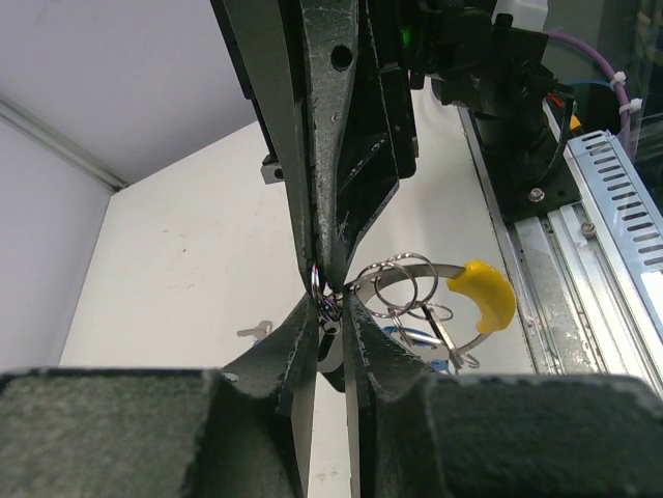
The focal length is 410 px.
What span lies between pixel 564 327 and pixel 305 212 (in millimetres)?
290

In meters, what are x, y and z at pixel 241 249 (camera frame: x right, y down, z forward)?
(-0.126, -0.005, 0.570)

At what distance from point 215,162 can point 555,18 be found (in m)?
0.535

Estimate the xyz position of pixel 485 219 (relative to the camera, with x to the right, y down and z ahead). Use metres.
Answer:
(0.155, -0.034, 0.409)

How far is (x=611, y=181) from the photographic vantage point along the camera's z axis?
366mm

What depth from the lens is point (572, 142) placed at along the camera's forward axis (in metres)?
0.402

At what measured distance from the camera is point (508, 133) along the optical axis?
1.270ft

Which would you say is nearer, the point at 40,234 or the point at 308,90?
the point at 308,90

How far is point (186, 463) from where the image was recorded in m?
0.032

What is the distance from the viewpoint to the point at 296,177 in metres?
0.141

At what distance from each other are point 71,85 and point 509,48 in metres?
0.720

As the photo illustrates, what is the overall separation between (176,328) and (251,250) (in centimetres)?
15.1

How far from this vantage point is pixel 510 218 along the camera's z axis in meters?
0.394

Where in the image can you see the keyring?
(485, 296)

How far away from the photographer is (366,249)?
1.524 ft

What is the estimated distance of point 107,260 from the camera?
74.1cm

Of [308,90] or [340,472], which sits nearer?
[308,90]

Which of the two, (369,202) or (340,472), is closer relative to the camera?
(369,202)
